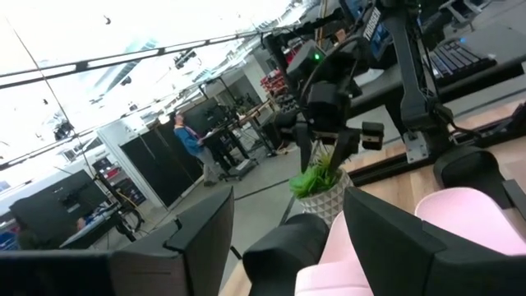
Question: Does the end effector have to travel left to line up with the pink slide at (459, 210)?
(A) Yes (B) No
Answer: B

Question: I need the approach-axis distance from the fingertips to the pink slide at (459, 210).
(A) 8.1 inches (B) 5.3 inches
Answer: B

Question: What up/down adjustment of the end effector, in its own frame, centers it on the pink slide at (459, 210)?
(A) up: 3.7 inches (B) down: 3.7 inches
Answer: B

